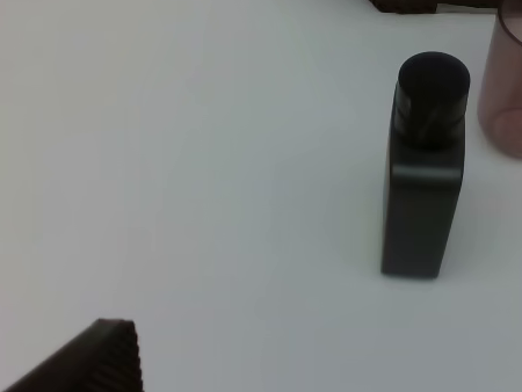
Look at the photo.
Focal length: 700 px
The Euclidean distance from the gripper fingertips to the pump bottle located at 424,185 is 7.7in.
